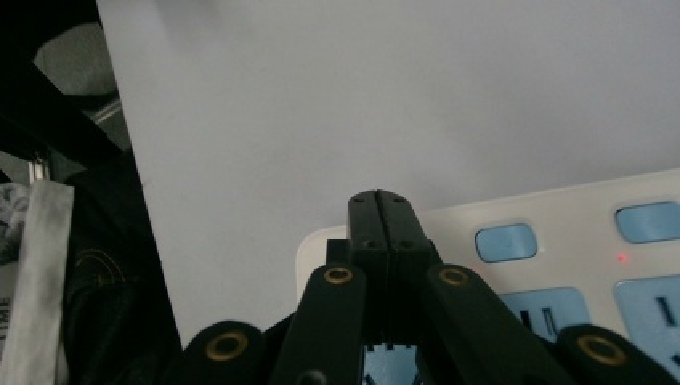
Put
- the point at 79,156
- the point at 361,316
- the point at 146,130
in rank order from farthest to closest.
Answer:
the point at 79,156 → the point at 146,130 → the point at 361,316

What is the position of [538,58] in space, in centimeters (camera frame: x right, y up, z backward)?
(9.4, 6.3, -16.4)

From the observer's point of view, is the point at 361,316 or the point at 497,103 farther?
the point at 497,103

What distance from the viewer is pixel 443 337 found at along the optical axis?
0.193 ft

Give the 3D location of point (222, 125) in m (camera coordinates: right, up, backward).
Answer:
(-0.070, 0.040, -0.208)

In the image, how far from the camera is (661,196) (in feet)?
0.35

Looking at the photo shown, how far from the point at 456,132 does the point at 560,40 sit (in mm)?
66

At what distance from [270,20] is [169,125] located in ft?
0.31

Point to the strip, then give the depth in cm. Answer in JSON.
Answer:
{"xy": [560, 241], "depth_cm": 11.0}

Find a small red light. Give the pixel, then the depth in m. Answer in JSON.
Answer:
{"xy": [621, 259], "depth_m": 0.104}

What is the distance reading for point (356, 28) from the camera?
0.20m

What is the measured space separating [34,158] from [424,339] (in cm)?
160.3

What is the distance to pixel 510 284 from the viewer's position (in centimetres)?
11.0

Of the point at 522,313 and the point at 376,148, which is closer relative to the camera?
the point at 522,313

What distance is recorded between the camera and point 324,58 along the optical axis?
0.20 m

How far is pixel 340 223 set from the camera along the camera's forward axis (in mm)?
165

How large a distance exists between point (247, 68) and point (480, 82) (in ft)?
0.45

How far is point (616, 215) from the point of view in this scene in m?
0.11

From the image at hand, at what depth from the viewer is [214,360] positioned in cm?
5.2
